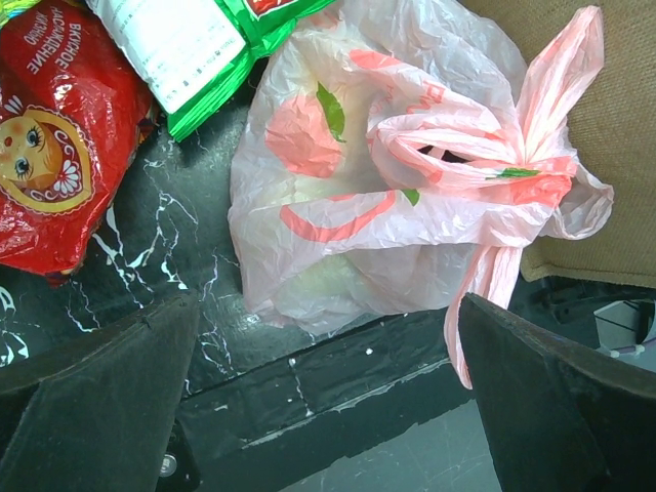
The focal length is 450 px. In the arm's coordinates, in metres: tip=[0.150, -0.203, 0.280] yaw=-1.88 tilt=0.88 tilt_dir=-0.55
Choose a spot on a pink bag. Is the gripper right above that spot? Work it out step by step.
Pink bag: at (346, 205)
Going straight down, the gripper lands at: (265, 269)
Offset right in the picture ≈ 0.043 m
Offset up in the picture ≈ 0.041 m
Picture right, in the arm's axes = (cos(yaw), sin(yaw)) = (cos(-1.88), sin(-1.88)) = (-0.304, -0.953)
Picture up, in the arm's axes = (-sin(yaw), cos(yaw)) = (0.953, -0.304)
Move = offset right × picture right + offset up × picture up = 0.043 × (-0.304, -0.953) + 0.041 × (0.953, -0.304) = (0.026, -0.053) m
Goal = tip + move = (0.150, -0.203) + (0.026, -0.053) = (0.176, -0.256) m
Length of the move = √(0.026² + (-0.053)²) = 0.059 m
Lined up (within 0.02 m)? 0.059 ≥ 0.02, so no
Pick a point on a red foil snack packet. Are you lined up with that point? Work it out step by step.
Red foil snack packet: at (19, 155)
Going straight down, the gripper lands at: (265, 269)
Offset right in the picture ≈ -0.155 m
Offset up in the picture ≈ 0.075 m
Picture right, in the arm's axes = (cos(yaw), sin(yaw)) = (cos(-1.88), sin(-1.88)) = (-0.304, -0.953)
Picture up, in the arm's axes = (-sin(yaw), cos(yaw)) = (0.953, -0.304)
Move = offset right × picture right + offset up × picture up = -0.155 × (-0.304, -0.953) + 0.075 × (0.953, -0.304) = (0.119, 0.125) m
Goal = tip + move = (0.150, -0.203) + (0.119, 0.125) = (0.269, -0.078) m
Length of the move = √(0.119² + 0.125²) = 0.173 m
Lined up (within 0.02 m)? 0.173 ≥ 0.02, so no
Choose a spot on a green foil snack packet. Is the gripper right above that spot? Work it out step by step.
Green foil snack packet: at (203, 50)
Going straight down, the gripper lands at: (265, 269)
Offset right in the picture ≈ -0.041 m
Offset up in the picture ≈ 0.147 m
Picture right, in the arm's axes = (cos(yaw), sin(yaw)) = (cos(-1.88), sin(-1.88)) = (-0.304, -0.953)
Picture up, in the arm's axes = (-sin(yaw), cos(yaw)) = (0.953, -0.304)
Move = offset right × picture right + offset up × picture up = -0.041 × (-0.304, -0.953) + 0.147 × (0.953, -0.304) = (0.153, -0.006) m
Goal = tip + move = (0.150, -0.203) + (0.153, -0.006) = (0.303, -0.209) m
Length of the move = √(0.153² + (-0.006)²) = 0.153 m
Lined up (within 0.02 m)? 0.153 ≥ 0.02, so no
